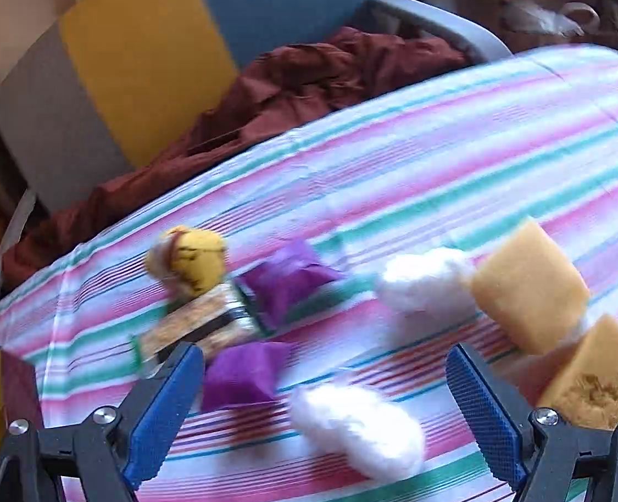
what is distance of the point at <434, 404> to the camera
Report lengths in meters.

I'd estimate 0.169m.

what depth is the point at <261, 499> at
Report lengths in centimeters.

The point at <261, 499> sits about 16.4cm away.

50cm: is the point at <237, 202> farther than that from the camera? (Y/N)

N

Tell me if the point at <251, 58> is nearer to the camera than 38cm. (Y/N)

N

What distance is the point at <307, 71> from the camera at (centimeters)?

About 47.7cm from the camera.

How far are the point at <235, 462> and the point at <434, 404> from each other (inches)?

Best guess: 5.1in.

